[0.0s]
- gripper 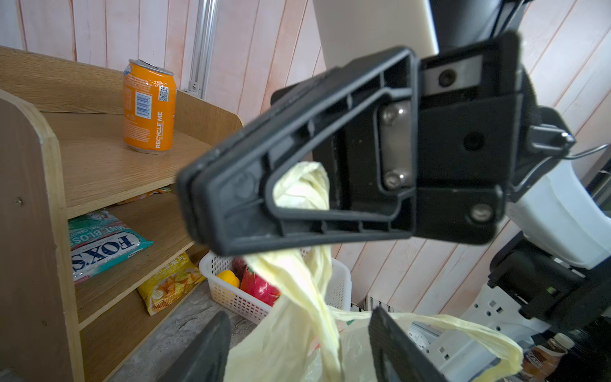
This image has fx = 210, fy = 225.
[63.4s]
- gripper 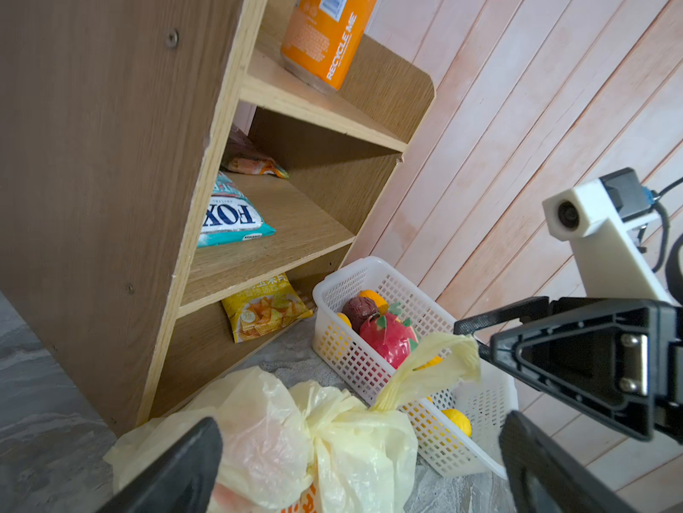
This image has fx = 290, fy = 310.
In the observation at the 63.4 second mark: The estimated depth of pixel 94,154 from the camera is 197 millimetres.
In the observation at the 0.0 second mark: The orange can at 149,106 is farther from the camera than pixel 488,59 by 231 millimetres.
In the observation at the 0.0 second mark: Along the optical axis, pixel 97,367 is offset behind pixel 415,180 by 260 millimetres.
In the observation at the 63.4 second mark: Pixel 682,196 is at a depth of 429 millimetres.
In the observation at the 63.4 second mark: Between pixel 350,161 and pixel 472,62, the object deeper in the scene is pixel 472,62.
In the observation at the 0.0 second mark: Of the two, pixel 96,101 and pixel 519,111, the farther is pixel 96,101.
